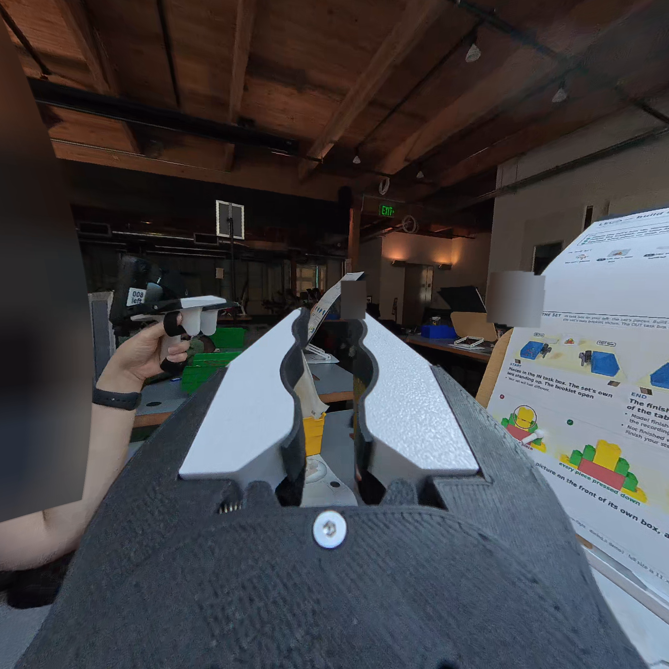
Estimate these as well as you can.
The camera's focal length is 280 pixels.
- how far away is the white bag at (307, 389) from the camera in this shot
(Unit: mm) A rough figure will do. Return JSON.
- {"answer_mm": 664}
- Work out how far the white bag at (307, 389) is from the yellow bin at (313, 434). (Unit: mm) A rough figure will do. Return JSON.
- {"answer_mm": 106}
- In terms of depth, which comes first from the camera: the yellow bin at (313, 434) or pixel (513, 98)? Return JSON.
- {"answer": "yellow bin at (313, 434)"}
- What depth does the camera see pixel (314, 106) at (mm)? A rough figure will do. Return JSON.
- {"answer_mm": 3511}
- Can you measure pixel (531, 468) to pixel (513, 98) (mm)? A rough figure will do. Return JSON.
- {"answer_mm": 4708}
- Which is further off, pixel (578, 36) or pixel (4, 567)? Return JSON.
- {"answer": "pixel (578, 36)"}
- Let me know the depth of pixel (548, 394). (Unit: mm) A rough figure will do. Return JSON.
- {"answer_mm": 351}
- Pixel (439, 80) is it farther from camera than pixel (531, 468)? Return JSON.
- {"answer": true}
